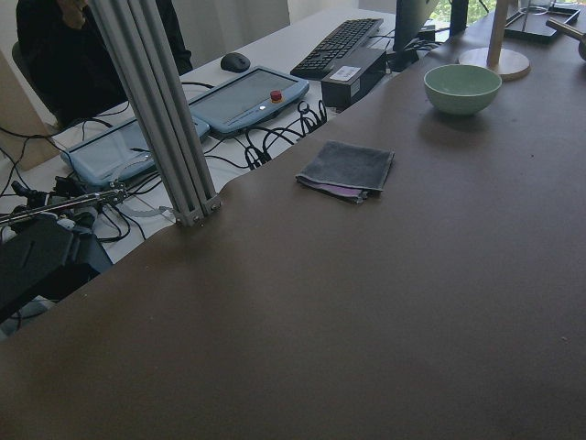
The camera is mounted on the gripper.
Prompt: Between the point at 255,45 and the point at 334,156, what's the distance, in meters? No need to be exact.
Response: 0.98

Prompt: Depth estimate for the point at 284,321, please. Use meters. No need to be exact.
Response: 0.50

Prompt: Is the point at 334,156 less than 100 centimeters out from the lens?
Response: Yes

